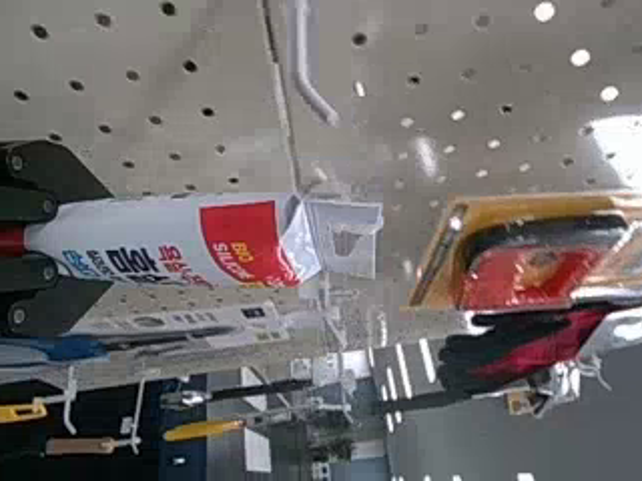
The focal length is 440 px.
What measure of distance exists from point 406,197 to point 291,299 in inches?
7.29

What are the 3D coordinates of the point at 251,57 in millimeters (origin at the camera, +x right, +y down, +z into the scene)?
(-34, -89, 209)

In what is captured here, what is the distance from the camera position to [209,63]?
8.20 inches

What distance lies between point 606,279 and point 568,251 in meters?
0.07

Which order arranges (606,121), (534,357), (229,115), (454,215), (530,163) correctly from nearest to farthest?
1. (454,215)
2. (229,115)
3. (606,121)
4. (530,163)
5. (534,357)

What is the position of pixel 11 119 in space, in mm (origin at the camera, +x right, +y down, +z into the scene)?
(-162, -64, 219)

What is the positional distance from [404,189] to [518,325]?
6.86 inches

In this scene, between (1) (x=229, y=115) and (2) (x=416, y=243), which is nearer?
(1) (x=229, y=115)

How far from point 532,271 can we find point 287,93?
17.4cm

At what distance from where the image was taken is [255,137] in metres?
0.25

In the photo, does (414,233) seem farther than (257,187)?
Yes

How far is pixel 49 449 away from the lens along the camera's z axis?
0.56 metres

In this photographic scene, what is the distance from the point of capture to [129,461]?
1413 mm

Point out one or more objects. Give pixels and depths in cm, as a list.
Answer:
- empty peg hook (307, 89): 22.9 cm

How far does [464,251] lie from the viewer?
23.0 cm

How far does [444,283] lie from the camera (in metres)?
0.26

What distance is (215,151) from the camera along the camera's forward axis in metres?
0.26

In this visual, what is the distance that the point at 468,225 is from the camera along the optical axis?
0.702ft
